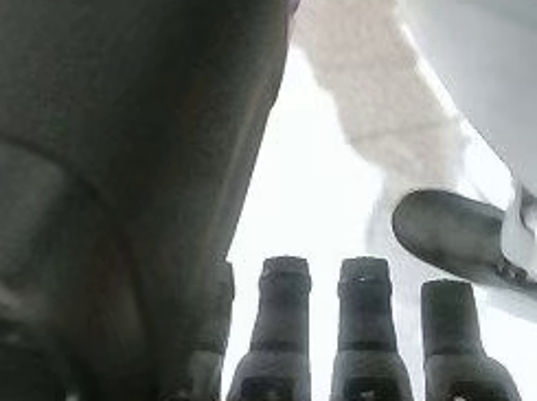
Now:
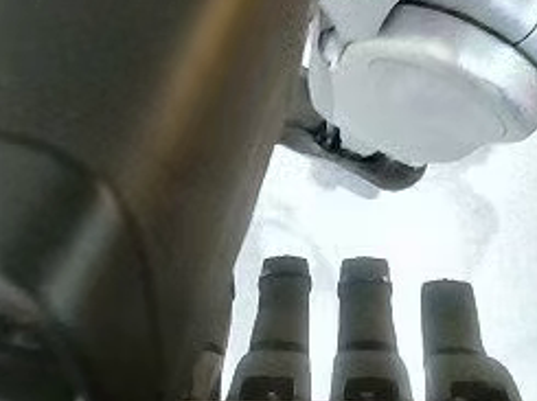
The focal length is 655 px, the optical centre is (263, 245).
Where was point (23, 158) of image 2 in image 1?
on the gripper
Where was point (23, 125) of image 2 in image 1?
on the gripper
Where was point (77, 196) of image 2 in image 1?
on the gripper
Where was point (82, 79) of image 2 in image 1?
on the gripper
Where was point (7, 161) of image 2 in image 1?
on the gripper
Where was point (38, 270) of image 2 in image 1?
on the gripper
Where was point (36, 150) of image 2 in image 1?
on the gripper
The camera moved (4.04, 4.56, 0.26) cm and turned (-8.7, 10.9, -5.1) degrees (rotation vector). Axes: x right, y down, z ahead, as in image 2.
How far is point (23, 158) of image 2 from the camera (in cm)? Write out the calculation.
In image 1: it moves with the camera, so can't triangulate
Depth by eye ≈ 5.1 cm
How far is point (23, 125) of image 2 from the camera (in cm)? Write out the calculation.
In image 1: it moves with the camera, so can't triangulate
Depth by eye ≈ 5.2 cm
